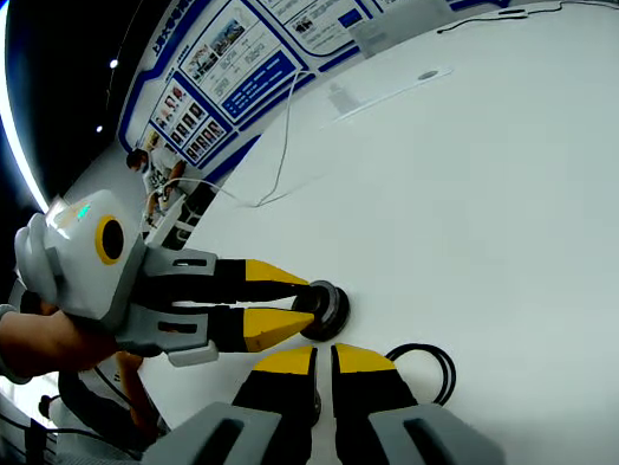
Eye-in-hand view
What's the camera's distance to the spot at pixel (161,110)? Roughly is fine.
From the lens, the spot at pixel (161,110) is about 2.76 m away.
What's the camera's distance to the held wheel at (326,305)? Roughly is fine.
From the lens, the held wheel at (326,305) is about 0.17 m away.
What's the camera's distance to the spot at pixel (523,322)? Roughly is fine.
From the lens, the spot at pixel (523,322) is about 0.09 m away.
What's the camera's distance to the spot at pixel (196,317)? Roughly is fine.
From the lens, the spot at pixel (196,317) is about 0.14 m away.
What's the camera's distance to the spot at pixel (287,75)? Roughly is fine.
From the lens, the spot at pixel (287,75) is about 2.03 m away.
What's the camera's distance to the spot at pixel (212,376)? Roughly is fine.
From the lens, the spot at pixel (212,376) is about 0.23 m away.
